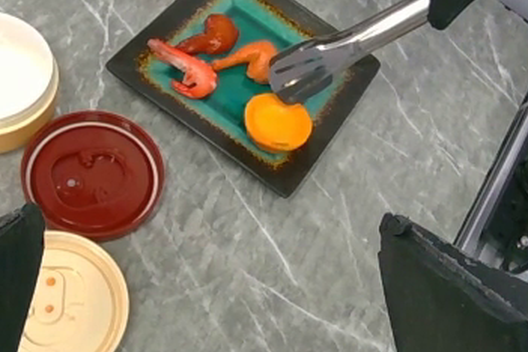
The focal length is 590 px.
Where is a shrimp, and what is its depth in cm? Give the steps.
Location: (193, 68)
Edges: (155, 40), (209, 94)
Apparent span = √((209 − 155)² + (94 − 40)²) = 76 px
Physical span ≈ 7.3 cm
Depth = focal length × physical span ÷ apparent span = 590 × 7.3 ÷ 76 = 56.7 cm
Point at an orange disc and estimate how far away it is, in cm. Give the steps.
Location: (277, 121)
Edges: (244, 113), (309, 136)
Apparent span = √((309 − 244)² + (136 − 113)²) = 69 px
Physical span ≈ 6.3 cm
Depth = focal length × physical span ÷ apparent span = 590 × 6.3 ÷ 69 = 53.9 cm
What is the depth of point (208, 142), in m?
0.532
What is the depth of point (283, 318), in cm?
49.0
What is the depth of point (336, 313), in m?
0.503
